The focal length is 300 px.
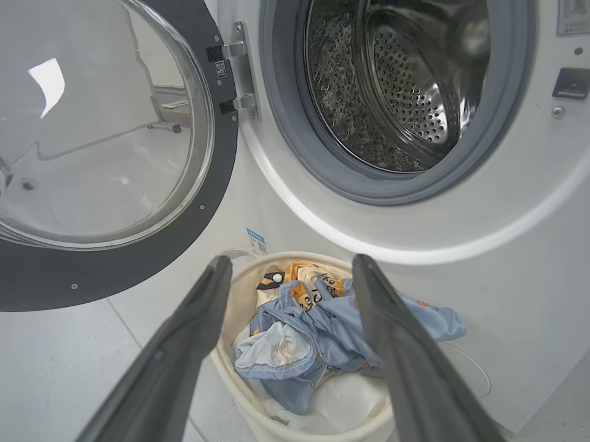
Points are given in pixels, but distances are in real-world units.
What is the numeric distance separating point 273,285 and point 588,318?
0.380 meters

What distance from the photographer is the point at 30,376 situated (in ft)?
1.987

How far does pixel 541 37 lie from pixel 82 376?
856 millimetres

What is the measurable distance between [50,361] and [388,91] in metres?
0.938

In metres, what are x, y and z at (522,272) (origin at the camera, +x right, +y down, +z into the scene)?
(0.226, 0.051, 0.299)

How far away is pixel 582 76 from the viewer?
0.709 ft

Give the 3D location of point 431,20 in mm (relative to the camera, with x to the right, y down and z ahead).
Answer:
(250, -369, 548)

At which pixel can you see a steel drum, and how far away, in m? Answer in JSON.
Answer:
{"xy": [399, 92], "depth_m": 0.646}

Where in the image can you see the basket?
(227,341)

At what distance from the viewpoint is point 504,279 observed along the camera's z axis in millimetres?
316

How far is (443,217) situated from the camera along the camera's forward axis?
360mm

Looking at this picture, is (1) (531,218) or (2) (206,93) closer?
(1) (531,218)

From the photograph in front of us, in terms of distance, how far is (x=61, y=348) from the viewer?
661mm

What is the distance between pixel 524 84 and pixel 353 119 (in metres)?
0.445

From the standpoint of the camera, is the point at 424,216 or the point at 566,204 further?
the point at 424,216

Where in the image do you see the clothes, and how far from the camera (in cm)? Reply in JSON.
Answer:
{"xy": [319, 319], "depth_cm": 41.6}

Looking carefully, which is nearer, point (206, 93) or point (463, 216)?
point (463, 216)

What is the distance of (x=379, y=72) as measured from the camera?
644 mm

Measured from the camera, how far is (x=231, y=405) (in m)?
0.524

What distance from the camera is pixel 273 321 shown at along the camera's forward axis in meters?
0.419
